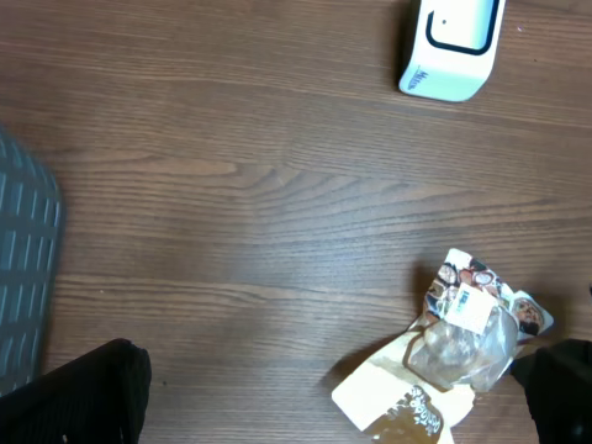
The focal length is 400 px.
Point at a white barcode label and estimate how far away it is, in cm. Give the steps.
Pixel: (468, 315)
Edges: (462, 327), (478, 290)
Apparent size = √((478 − 462)² + (327 − 290)²) = 40 px
Real size ≈ 3.9 cm
Distance = focal length × real size / apparent size = 400 × 3.9 / 40 = 39.0 cm
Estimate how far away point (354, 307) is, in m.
0.419
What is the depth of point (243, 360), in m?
0.393
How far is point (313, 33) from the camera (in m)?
0.455
